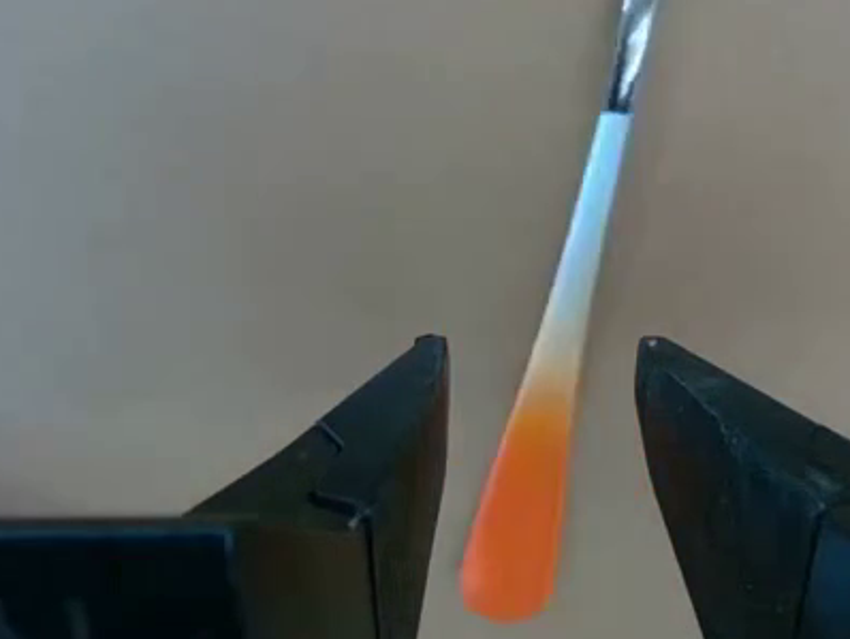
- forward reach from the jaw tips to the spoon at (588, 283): 2.6 cm
